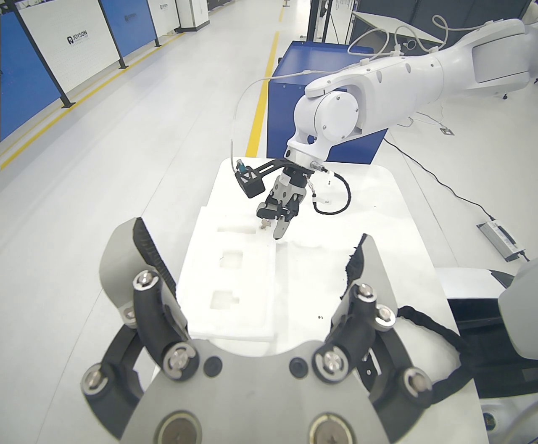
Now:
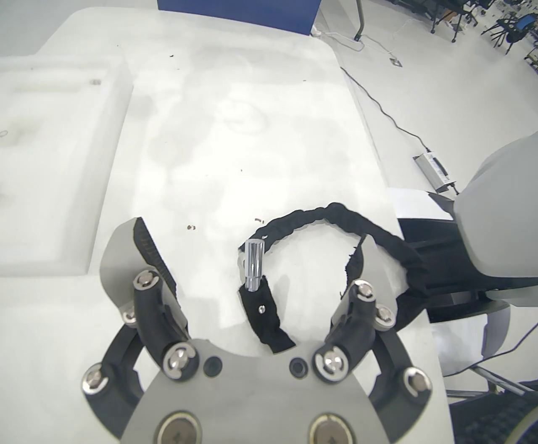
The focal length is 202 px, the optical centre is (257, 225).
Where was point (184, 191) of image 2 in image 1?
[312, 294]
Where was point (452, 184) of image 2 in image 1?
[522, 252]
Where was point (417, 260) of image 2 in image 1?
[463, 347]
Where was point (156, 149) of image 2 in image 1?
[293, 266]
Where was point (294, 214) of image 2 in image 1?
hidden
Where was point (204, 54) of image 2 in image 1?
[307, 194]
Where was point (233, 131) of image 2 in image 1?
[334, 252]
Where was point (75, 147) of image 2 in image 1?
[263, 272]
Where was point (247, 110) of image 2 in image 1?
[340, 235]
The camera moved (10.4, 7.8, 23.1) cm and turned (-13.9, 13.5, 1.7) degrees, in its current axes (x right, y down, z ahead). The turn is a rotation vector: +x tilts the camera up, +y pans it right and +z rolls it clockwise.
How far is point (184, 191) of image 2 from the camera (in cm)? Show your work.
Same point in image 1: (312, 294)
Lens distortion: small
Without the rotation = (312, 294) rotated by (13.9, -13.5, -1.7) degrees = (263, 240)
Parallax in x = 263 - 184 = 79 px
Pixels from centre = 263 - 257 = 6 px
Depth = (focal length · move right - pixels from centre · move ahead) / parallax = (202 · 10.4 - 6 · 23.1) / 79 = (2100.8 - 138.6) / 79 = 1962.2 / 79 = 24.8 cm
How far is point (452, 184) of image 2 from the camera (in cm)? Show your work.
Same point in image 1: (522, 252)
Lens distortion: too large to triangulate
Depth ≈ 119.7 cm
